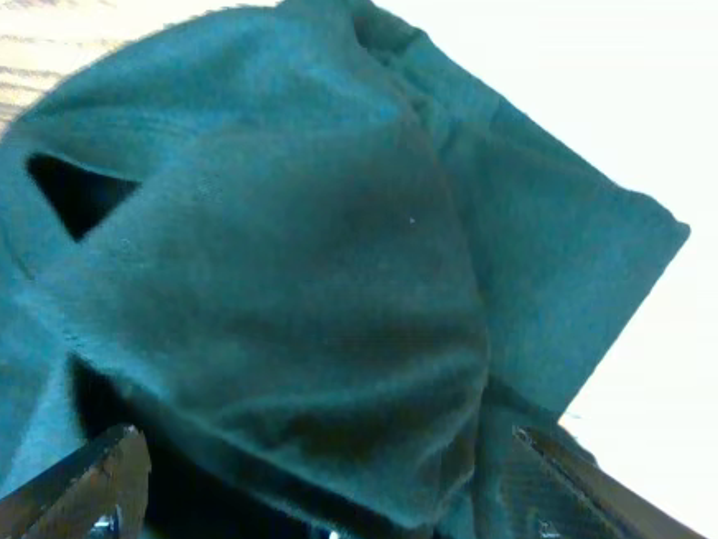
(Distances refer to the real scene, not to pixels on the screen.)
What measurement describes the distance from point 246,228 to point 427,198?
0.178ft

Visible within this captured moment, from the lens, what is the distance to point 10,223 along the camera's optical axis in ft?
0.521

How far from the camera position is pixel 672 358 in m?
0.209

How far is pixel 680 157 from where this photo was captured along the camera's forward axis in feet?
0.668

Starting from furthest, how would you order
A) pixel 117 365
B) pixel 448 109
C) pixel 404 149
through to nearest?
pixel 448 109 → pixel 404 149 → pixel 117 365

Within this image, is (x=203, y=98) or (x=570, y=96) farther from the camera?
(x=570, y=96)

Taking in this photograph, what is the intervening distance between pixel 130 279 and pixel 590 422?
0.183 m

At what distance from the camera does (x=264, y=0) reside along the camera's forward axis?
22.0 centimetres

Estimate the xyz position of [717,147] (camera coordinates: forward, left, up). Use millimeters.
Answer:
(202, -130, 45)

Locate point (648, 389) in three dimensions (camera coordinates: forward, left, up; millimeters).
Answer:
(211, -110, -46)

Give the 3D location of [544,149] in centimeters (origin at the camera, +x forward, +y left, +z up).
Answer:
(20.4, -6.9, 4.5)

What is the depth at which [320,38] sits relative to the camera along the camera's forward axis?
148 millimetres

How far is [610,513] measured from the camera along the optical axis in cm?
6.5

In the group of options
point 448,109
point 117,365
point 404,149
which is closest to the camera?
point 117,365

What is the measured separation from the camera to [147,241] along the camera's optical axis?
0.111m

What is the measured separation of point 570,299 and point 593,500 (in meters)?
0.122

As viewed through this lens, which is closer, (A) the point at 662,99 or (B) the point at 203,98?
(B) the point at 203,98

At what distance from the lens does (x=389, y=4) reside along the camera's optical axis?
0.214m

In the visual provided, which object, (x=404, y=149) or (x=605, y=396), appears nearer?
(x=404, y=149)

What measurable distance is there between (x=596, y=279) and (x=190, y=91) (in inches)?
5.67

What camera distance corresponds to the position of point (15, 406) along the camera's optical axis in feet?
0.540

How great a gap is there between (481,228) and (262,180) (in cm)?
9.0

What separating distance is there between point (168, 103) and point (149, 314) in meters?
0.082
